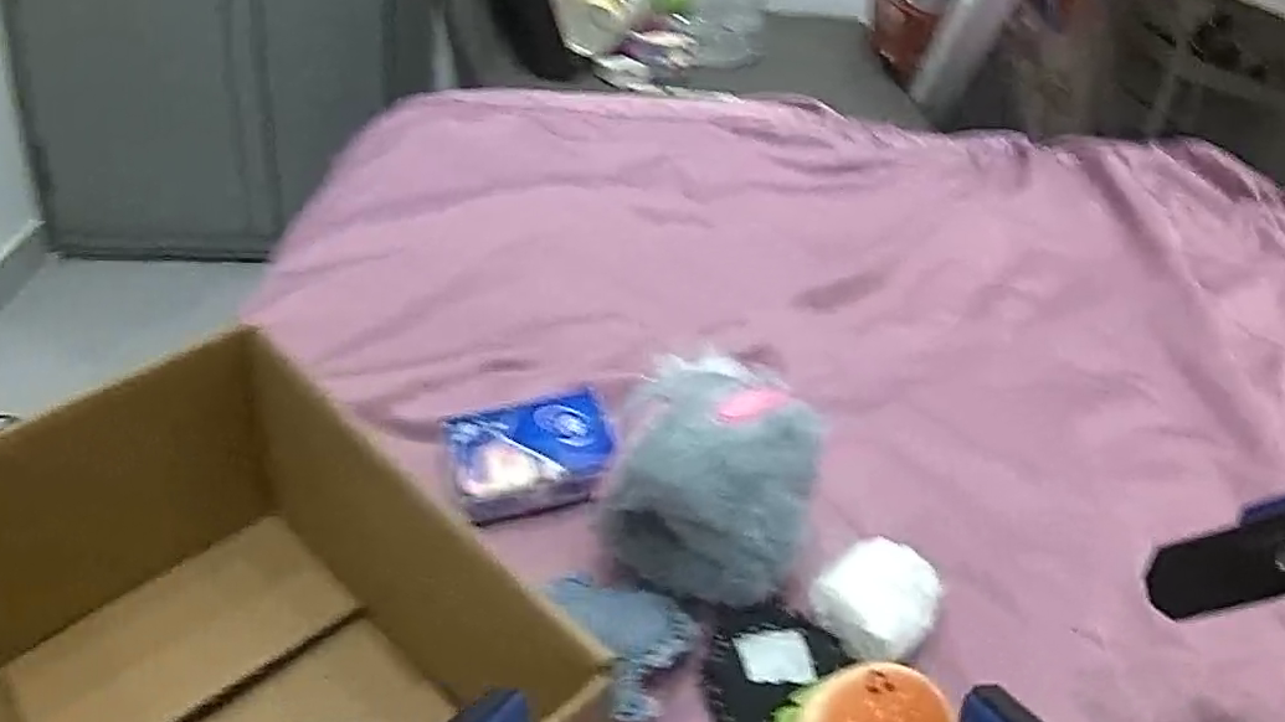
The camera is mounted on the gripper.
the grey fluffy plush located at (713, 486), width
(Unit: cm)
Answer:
Around 6.8 centimetres
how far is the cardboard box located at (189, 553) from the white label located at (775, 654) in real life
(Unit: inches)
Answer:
Around 9.4 inches
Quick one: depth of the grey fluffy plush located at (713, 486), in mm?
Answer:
Around 317 millimetres
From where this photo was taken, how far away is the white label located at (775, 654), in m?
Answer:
Around 0.332 metres
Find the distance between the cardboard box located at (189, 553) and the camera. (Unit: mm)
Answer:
Around 326 millimetres
